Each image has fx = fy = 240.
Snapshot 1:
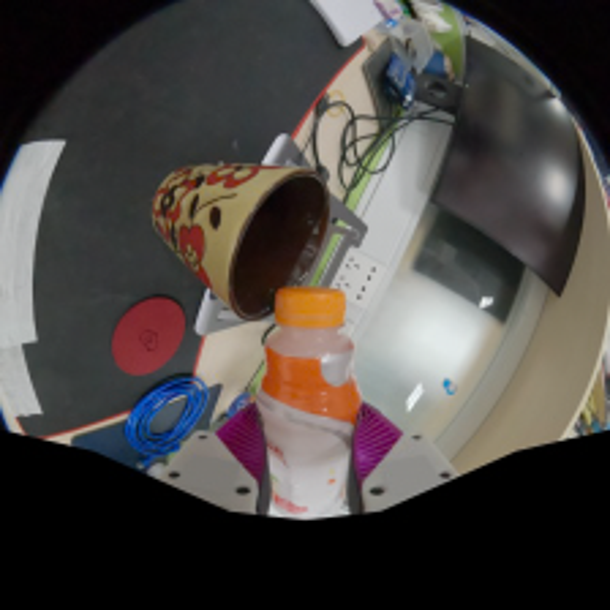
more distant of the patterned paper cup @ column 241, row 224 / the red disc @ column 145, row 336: the red disc
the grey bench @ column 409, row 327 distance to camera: 416 mm
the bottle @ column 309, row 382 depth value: 104 mm
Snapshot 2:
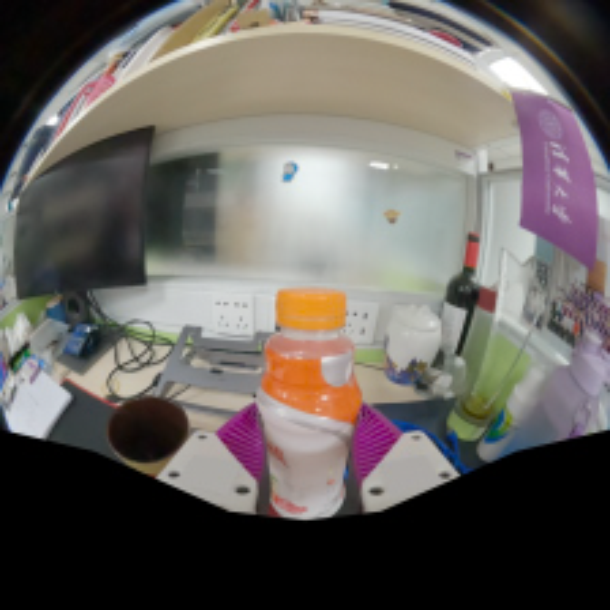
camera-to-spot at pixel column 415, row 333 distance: 336 mm
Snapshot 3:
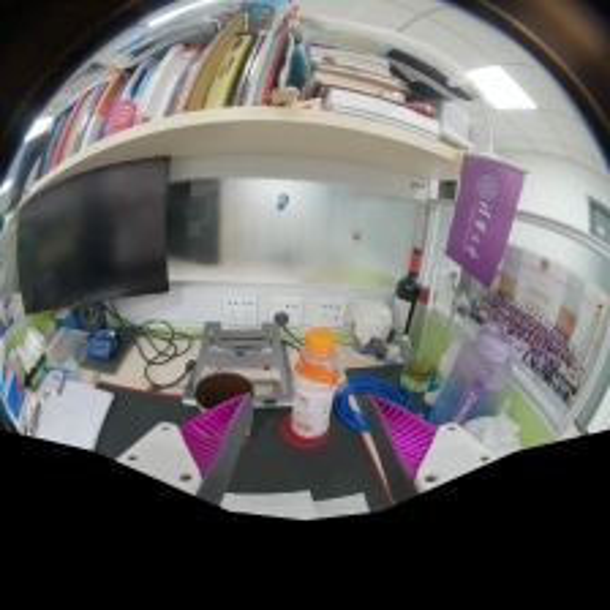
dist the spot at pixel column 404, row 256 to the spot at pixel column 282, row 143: 456 mm
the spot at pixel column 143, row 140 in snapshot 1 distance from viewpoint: 94 mm
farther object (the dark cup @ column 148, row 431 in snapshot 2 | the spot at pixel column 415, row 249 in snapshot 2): the spot at pixel column 415, row 249 in snapshot 2
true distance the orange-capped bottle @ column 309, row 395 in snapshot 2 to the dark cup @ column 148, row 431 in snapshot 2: 218 mm
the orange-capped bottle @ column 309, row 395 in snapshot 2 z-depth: 101 mm
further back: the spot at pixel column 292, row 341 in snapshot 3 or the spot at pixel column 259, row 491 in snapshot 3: the spot at pixel column 292, row 341 in snapshot 3
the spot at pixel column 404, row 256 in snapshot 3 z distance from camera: 636 mm
